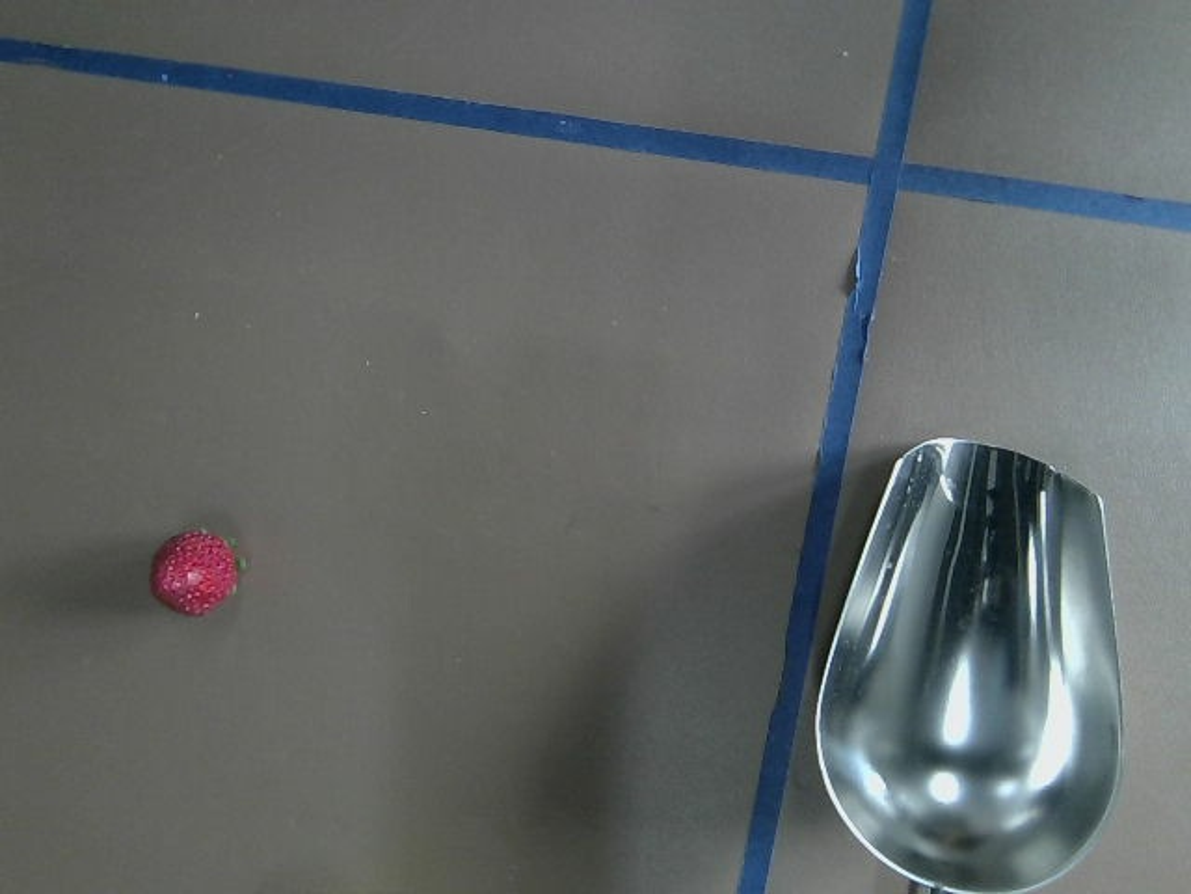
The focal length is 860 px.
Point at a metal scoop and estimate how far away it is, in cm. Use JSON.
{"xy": [970, 717], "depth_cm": 29.2}
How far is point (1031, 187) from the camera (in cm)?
31.0
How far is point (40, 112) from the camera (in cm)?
35.0
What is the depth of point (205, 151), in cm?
34.3
